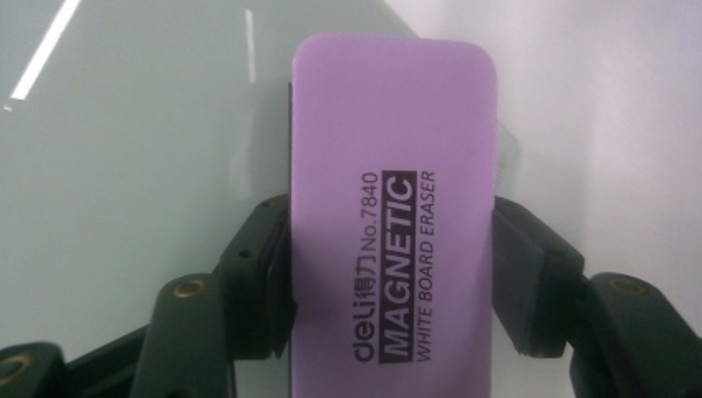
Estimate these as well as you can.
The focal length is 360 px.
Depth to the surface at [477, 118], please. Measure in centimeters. 8.1 cm
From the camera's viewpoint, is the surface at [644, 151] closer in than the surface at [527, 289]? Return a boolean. false
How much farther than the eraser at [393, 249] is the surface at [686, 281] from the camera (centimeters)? 5.9 cm
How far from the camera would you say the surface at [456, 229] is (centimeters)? 7.9 cm
